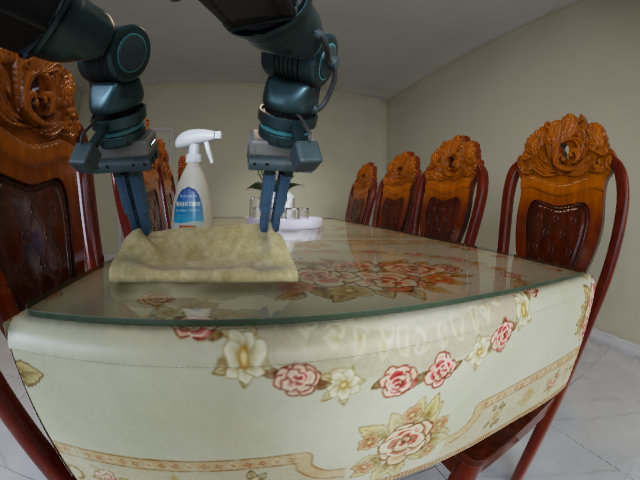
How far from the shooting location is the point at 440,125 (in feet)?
10.79

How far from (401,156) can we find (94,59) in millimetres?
1547

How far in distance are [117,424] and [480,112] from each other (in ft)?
11.37

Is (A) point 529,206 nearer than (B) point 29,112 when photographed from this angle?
No

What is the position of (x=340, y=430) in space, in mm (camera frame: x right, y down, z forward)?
(22, 200, 256)

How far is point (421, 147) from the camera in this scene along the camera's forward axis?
3739mm

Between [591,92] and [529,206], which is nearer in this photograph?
[529,206]

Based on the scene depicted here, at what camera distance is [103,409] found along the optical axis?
0.18 metres

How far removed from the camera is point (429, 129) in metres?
3.52

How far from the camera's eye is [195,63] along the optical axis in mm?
3117

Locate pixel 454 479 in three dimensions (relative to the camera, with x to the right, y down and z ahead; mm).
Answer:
(259, 462, 376)

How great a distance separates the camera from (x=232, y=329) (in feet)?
0.77

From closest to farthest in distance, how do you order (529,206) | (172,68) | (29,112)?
1. (29,112)
2. (529,206)
3. (172,68)

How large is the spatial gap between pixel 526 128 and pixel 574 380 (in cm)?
213.3

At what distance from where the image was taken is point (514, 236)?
2.30 m

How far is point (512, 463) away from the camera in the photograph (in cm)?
66.3

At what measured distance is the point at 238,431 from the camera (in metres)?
0.23

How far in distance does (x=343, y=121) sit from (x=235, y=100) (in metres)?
1.77

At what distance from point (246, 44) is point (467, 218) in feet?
10.49

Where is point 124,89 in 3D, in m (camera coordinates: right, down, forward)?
(-0.201, -0.155, 0.220)

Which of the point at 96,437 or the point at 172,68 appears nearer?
the point at 96,437

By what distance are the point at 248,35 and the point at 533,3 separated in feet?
9.69

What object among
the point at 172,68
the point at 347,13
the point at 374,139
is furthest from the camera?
the point at 374,139
